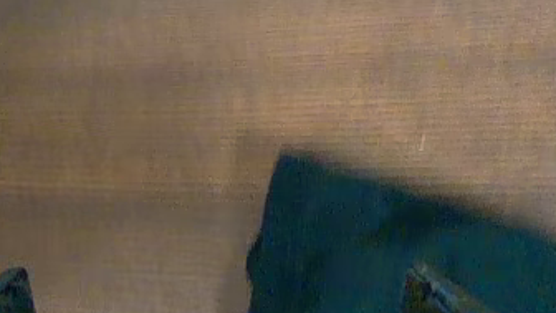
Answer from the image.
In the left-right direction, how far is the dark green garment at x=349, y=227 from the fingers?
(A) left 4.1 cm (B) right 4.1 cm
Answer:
(B)
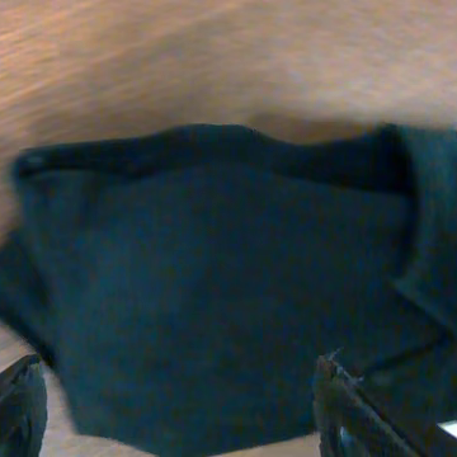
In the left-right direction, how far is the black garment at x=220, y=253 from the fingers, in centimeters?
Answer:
right 1.7 cm
